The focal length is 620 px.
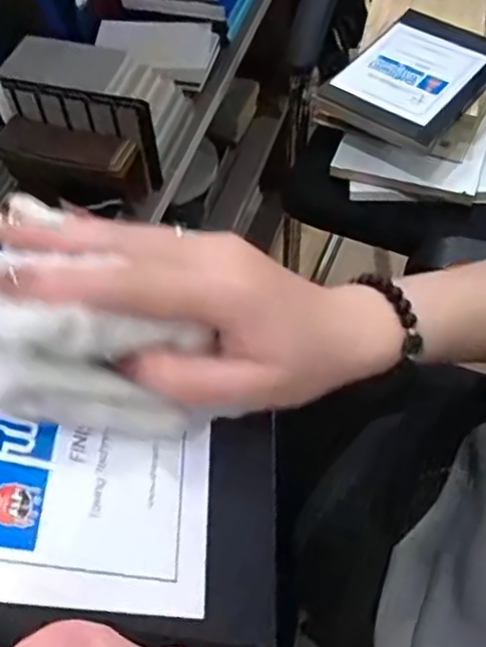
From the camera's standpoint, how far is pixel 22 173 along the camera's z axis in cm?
70.1

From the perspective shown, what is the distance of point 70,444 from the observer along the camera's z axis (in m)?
0.24

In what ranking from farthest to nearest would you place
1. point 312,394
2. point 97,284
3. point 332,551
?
point 332,551 → point 312,394 → point 97,284

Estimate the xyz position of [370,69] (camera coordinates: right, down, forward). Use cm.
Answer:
(15.4, -30.8, 73.4)

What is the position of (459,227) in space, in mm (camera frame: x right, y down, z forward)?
(269, -120, 757)

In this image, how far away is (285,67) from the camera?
1.20 metres

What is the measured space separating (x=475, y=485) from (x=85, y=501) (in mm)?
183

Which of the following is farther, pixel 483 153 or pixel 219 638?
pixel 483 153

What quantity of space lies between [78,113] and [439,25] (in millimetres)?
469

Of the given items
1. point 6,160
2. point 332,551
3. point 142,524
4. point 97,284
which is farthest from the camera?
point 6,160

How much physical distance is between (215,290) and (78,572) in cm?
11.1

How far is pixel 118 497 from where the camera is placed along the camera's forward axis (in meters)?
0.24

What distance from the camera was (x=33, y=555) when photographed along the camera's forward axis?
0.22 meters

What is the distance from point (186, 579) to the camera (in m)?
0.24

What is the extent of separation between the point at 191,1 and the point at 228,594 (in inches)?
30.53

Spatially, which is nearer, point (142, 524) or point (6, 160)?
point (142, 524)

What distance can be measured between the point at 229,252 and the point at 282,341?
4.4 centimetres

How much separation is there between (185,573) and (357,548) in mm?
235

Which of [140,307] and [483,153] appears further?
[483,153]

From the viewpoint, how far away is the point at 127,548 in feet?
0.77

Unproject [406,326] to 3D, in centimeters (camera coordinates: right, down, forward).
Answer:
(7.9, 0.1, 29.5)

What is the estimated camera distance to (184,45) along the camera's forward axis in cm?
78.6

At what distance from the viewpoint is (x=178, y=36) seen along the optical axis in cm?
77.9
